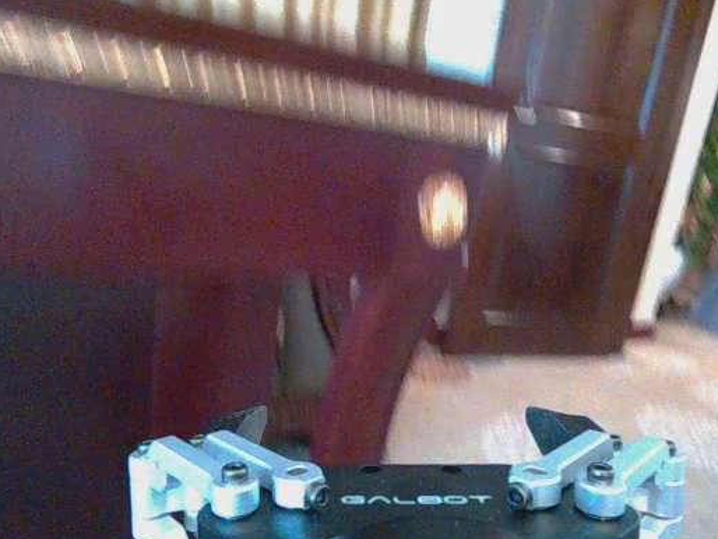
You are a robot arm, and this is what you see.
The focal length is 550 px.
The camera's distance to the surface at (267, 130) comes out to 33 cm.
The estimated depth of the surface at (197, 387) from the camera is 80 cm.
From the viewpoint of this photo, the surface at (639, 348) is 250 cm away.
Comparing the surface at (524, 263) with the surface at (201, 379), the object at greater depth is the surface at (524, 263).
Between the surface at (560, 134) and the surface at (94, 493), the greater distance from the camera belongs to the surface at (560, 134).
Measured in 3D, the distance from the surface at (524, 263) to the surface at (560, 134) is 48 cm.
